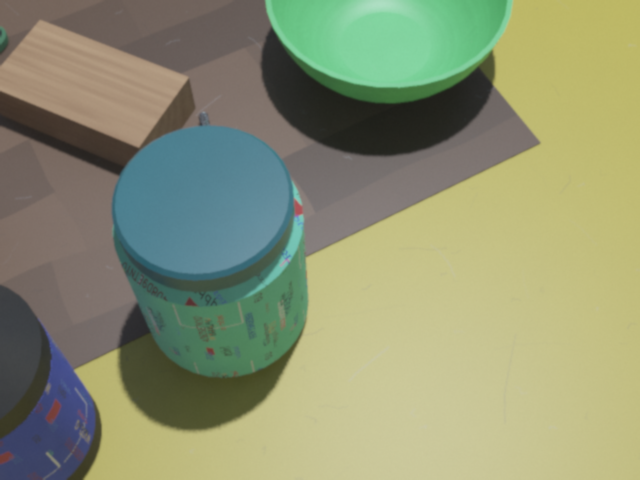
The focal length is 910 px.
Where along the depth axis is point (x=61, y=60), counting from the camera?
0.531m
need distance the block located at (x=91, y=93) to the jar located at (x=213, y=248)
0.189m
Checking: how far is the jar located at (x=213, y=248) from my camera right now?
0.375m
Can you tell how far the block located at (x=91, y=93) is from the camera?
0.518m
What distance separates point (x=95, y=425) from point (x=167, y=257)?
0.114m
